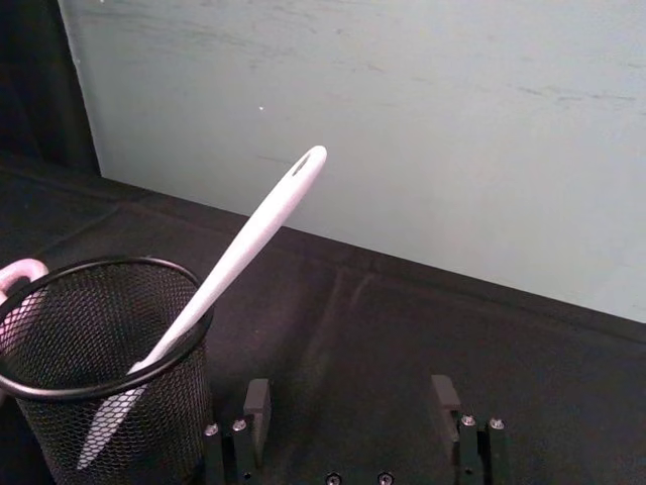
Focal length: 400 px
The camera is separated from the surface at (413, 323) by 33.9 cm.
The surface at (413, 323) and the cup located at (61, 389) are 26.2 cm apart.
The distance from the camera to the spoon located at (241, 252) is 17.3 cm.
